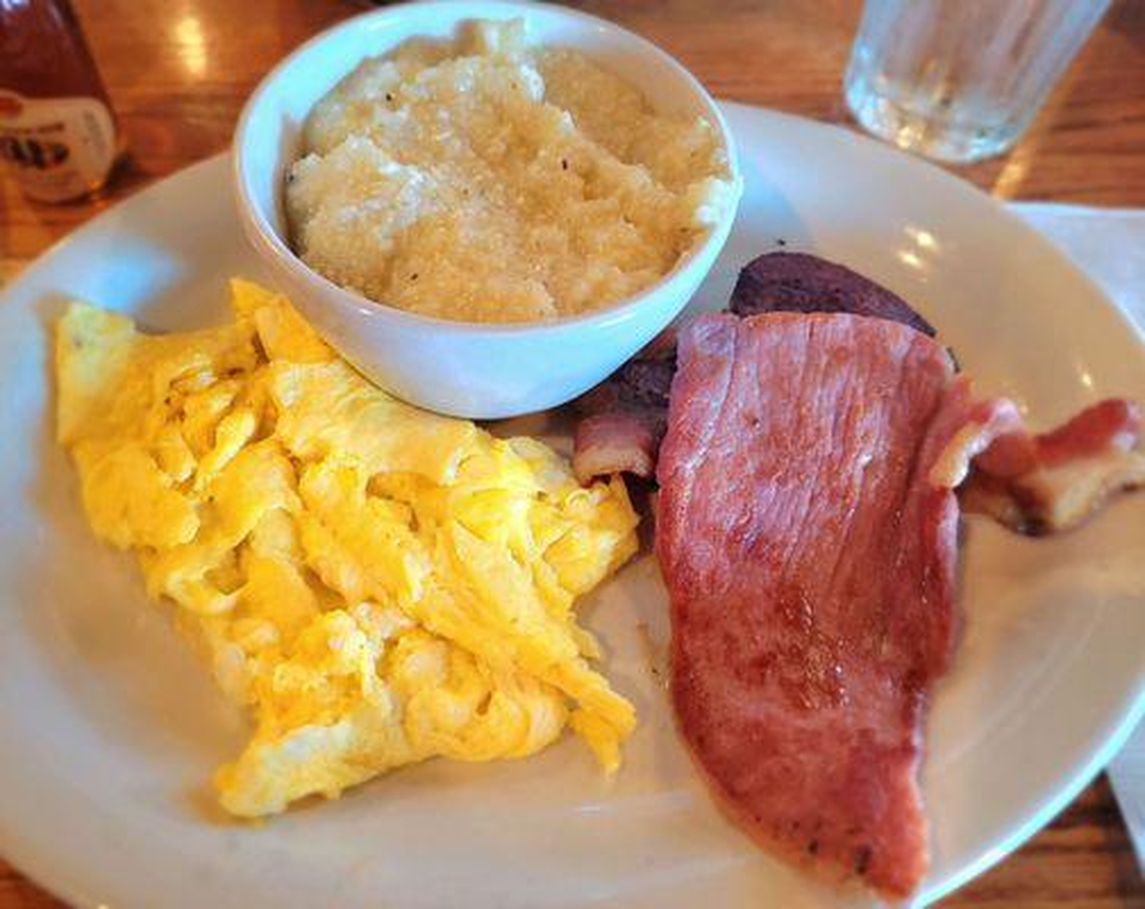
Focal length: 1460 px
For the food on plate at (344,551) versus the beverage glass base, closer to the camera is the food on plate.
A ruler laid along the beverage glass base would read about 0.05m.
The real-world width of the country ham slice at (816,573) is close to 0.07m.
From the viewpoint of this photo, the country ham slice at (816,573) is 0.35m away.
